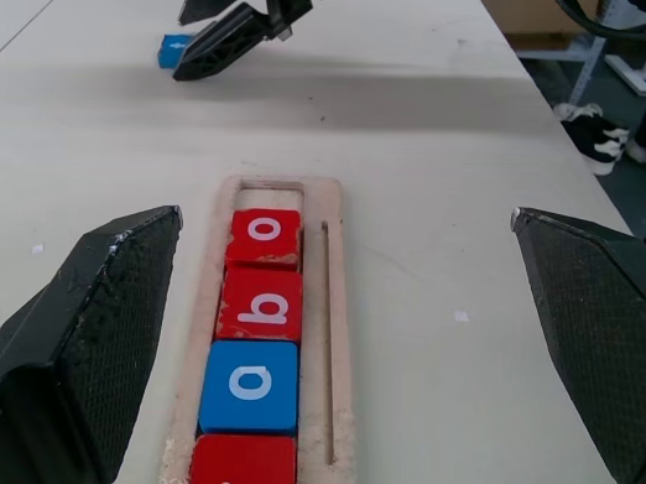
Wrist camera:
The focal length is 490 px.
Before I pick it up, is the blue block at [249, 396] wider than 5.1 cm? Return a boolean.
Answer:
False
